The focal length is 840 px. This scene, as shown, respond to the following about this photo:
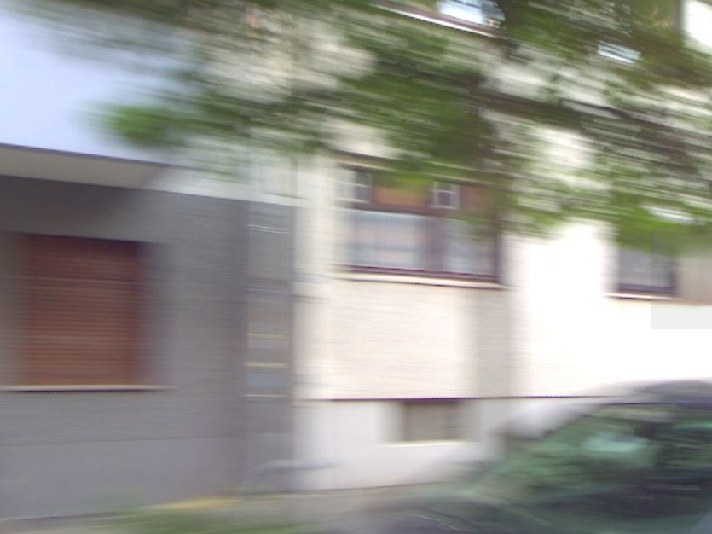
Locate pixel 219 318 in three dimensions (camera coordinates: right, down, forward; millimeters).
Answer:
(-1282, 481, 8071)

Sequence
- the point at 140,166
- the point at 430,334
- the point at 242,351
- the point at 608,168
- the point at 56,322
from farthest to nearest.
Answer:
the point at 430,334 > the point at 242,351 > the point at 56,322 > the point at 140,166 > the point at 608,168

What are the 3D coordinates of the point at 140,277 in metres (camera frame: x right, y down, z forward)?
(-1.95, 0.11, 7.85)

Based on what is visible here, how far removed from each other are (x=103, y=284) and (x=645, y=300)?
21.8 feet

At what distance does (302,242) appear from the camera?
8430 millimetres

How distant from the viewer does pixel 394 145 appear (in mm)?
7210

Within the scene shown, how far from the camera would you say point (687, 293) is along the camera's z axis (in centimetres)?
1097

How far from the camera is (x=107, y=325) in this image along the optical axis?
25.3ft

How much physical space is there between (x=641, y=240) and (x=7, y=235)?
5225 mm

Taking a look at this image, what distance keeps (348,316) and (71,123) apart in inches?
132

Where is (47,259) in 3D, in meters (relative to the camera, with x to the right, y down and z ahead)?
(-2.65, -0.04, 7.48)

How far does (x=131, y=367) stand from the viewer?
307 inches

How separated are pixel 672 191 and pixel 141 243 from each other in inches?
184

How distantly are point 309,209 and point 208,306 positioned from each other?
136 cm

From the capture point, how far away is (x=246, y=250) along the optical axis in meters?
8.23

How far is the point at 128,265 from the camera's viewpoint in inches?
307

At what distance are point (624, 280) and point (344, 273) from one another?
4.00 meters

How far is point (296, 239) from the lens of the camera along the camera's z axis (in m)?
8.49

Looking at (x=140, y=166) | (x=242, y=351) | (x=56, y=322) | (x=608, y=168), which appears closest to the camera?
(x=608, y=168)

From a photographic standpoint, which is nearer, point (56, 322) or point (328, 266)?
point (56, 322)

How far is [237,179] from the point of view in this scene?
22.5 feet

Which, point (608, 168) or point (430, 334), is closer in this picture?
point (608, 168)
